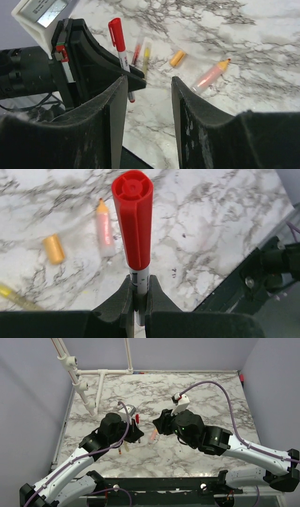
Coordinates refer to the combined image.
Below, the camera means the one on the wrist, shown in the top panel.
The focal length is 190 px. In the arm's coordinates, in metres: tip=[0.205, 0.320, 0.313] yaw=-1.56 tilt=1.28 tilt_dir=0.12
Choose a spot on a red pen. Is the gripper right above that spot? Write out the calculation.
Red pen: pixel (136, 54)
Where the gripper would land: (205, 115)
Gap right in the image ~ -0.157 m
Gap up in the image ~ 0.162 m
Image right, in the arm's axes = (cos(yaw), sin(yaw)) = (cos(-1.56), sin(-1.56)) = (0.011, -1.000)
Image up, in the arm's axes = (-sin(yaw), cos(yaw)) = (1.000, 0.011)
Move = gap right * image right + gap up * image up = -0.157 * (0.011, -1.000) + 0.162 * (1.000, 0.011) = (0.160, 0.159) m
Goal = tip + move = (0.205, 0.320) + (0.160, 0.159) = (0.365, 0.479) m
Distance to move = sqrt(0.160**2 + 0.159**2) = 0.226 m
Lined up (within 0.02 m)? 0.226 >= 0.02, so no
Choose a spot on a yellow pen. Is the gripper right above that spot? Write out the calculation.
Yellow pen: pixel (146, 57)
Where the gripper would land: (205, 115)
Gap right in the image ~ -0.131 m
Gap up in the image ~ 0.147 m
Image right, in the arm's axes = (cos(yaw), sin(yaw)) = (cos(-1.56), sin(-1.56)) = (0.011, -1.000)
Image up, in the arm's axes = (-sin(yaw), cos(yaw)) = (1.000, 0.011)
Move = gap right * image right + gap up * image up = -0.131 * (0.011, -1.000) + 0.147 * (1.000, 0.011) = (0.146, 0.133) m
Goal = tip + move = (0.205, 0.320) + (0.146, 0.133) = (0.351, 0.453) m
Distance to move = sqrt(0.146**2 + 0.133**2) = 0.197 m
Lined up (within 0.02 m)? 0.197 >= 0.02, so no
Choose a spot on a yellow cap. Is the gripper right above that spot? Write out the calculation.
Yellow cap: pixel (177, 58)
Where the gripper would land: (205, 115)
Gap right in the image ~ -0.045 m
Gap up in the image ~ 0.127 m
Image right, in the arm's axes = (cos(yaw), sin(yaw)) = (cos(-1.56), sin(-1.56)) = (0.011, -1.000)
Image up, in the arm's axes = (-sin(yaw), cos(yaw)) = (1.000, 0.011)
Move = gap right * image right + gap up * image up = -0.045 * (0.011, -1.000) + 0.127 * (1.000, 0.011) = (0.127, 0.046) m
Goal = tip + move = (0.205, 0.320) + (0.127, 0.046) = (0.332, 0.366) m
Distance to move = sqrt(0.127**2 + 0.046**2) = 0.135 m
Lined up (within 0.02 m)? 0.135 >= 0.02, so no
